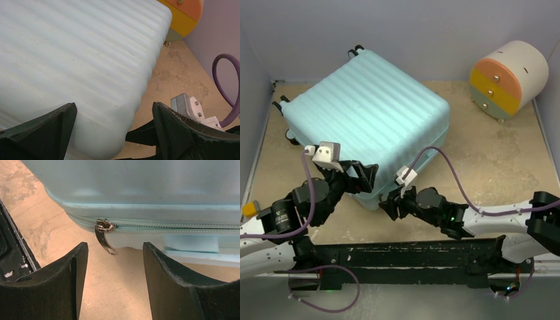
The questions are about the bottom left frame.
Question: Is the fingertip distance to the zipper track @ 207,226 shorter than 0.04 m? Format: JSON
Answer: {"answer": false}

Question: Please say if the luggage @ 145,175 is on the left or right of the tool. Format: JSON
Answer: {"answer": "right"}

